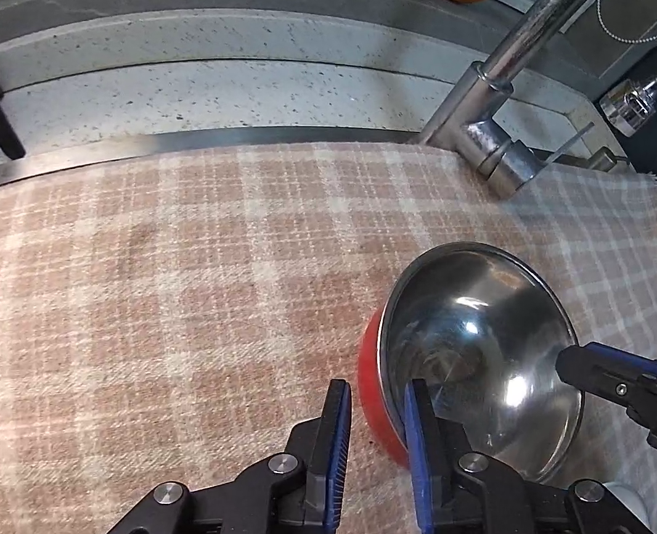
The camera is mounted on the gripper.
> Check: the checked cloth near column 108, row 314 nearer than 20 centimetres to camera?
yes
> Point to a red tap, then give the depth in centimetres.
red tap not found
